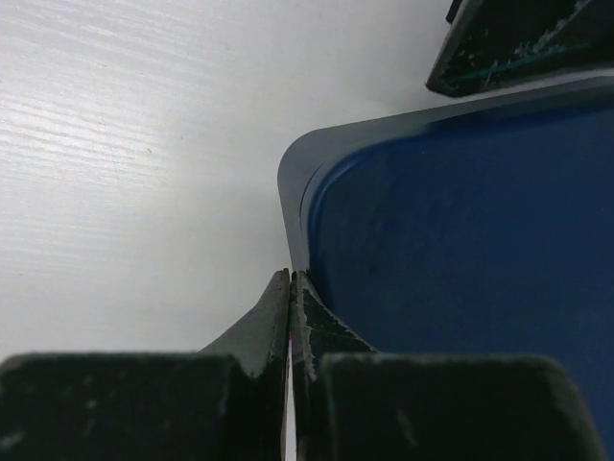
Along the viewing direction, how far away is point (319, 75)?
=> Around 17.5 centimeters.
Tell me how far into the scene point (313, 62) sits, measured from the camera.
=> I'd estimate 17.2 centimeters.
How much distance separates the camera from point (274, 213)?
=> 19.1 centimeters, roughly.
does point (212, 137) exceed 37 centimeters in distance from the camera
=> No.
